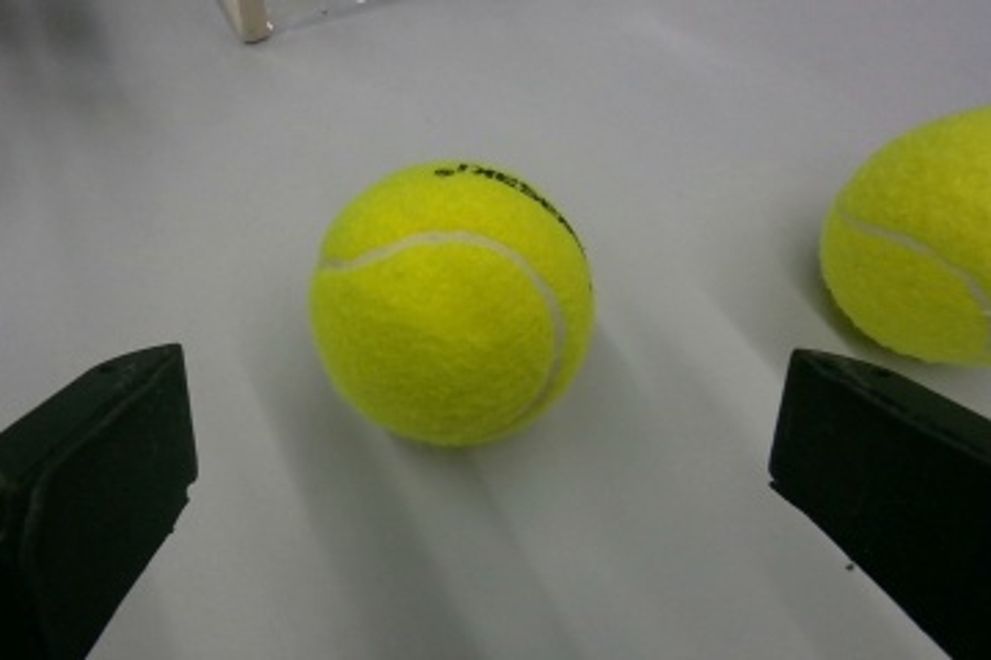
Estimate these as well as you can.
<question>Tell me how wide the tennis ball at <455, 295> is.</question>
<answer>roughly 6 cm</answer>
